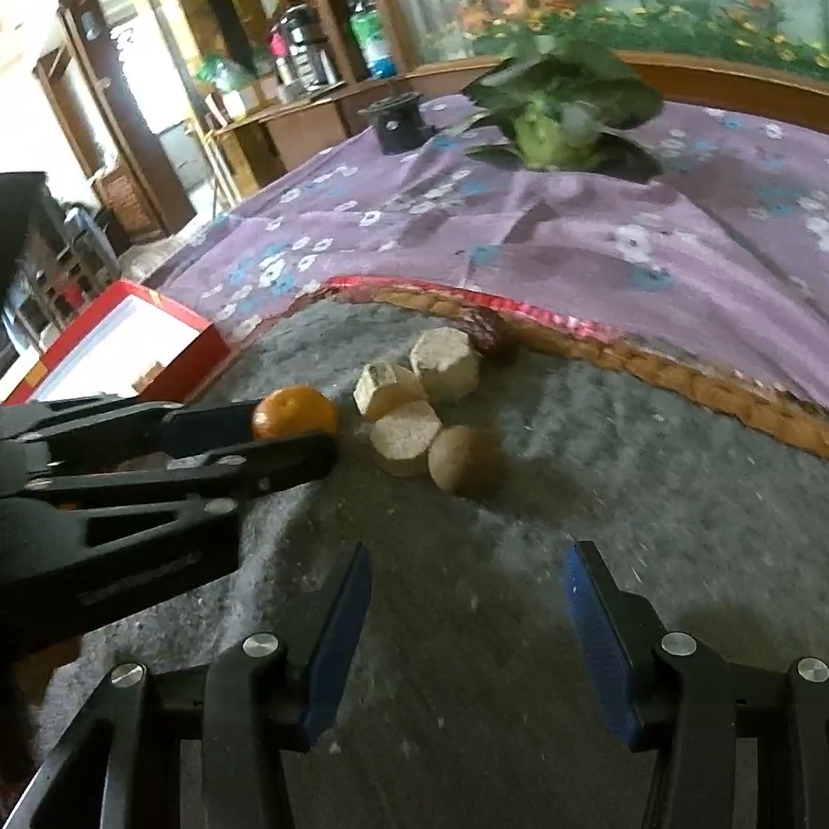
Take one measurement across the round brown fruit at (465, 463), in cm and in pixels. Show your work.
Real size ≈ 2.4 cm
Edge pixels: (458, 496), (474, 426)
Size in pixels = sqrt((474 - 458)^2 + (496 - 426)^2) = 72 px
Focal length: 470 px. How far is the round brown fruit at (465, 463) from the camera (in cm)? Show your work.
Depth = focal length * real size / size in pixels = 470 * 2.4 / 72 = 15.7 cm
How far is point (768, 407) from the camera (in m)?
0.151
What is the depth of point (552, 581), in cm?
14.1
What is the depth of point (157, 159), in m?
2.611
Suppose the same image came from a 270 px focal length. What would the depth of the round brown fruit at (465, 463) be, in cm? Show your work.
Depth = focal length * real size / size in pixels = 270 * 2.4 / 72 = 9.0 cm
